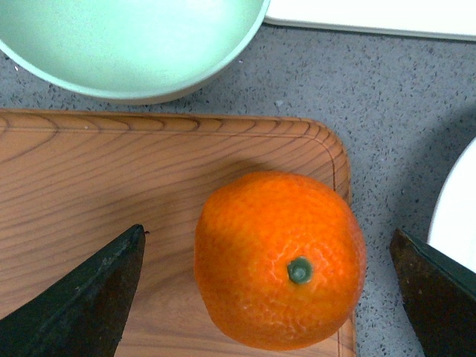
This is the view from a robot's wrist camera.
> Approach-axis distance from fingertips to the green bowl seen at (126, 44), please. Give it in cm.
11.1
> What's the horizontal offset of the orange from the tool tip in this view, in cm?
right by 0.3
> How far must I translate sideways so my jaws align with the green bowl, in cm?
left by 7.5
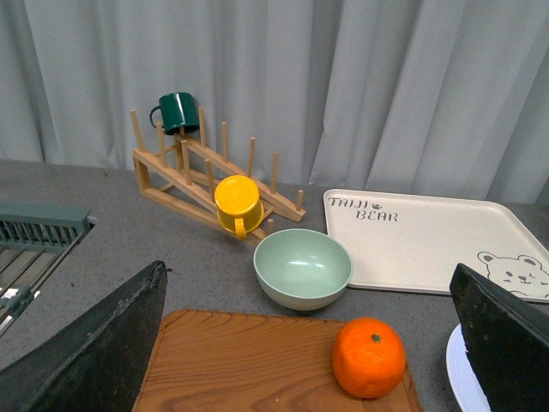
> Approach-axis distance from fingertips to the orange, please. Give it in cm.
13.6
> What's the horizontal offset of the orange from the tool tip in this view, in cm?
right by 8.2
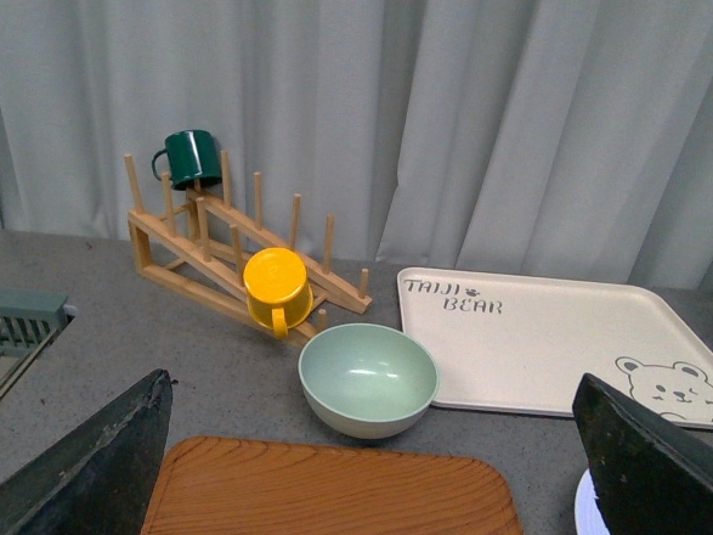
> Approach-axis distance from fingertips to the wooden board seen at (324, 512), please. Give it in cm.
17.1
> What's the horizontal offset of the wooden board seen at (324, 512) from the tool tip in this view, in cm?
left by 0.9
